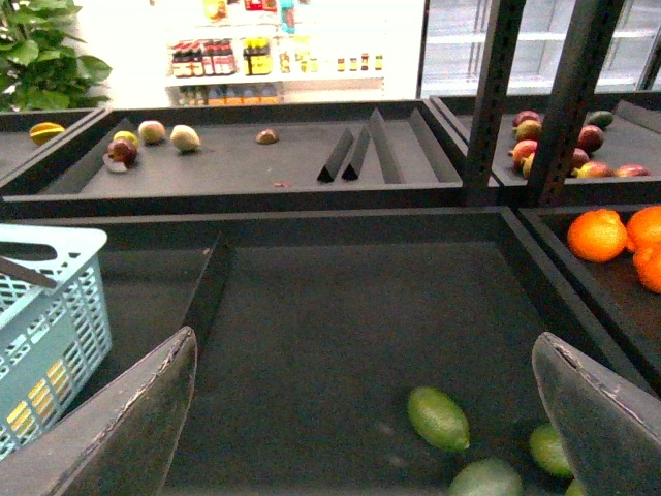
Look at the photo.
In a list sorted by increasing x-coordinate, would an object exactly at the image centre come before or after the basket at (54, 330)? Answer: after
Suppose the picture is rotated 270 degrees clockwise. Is the green fruit at (437, 417) then in the bottom or top half? Answer: top
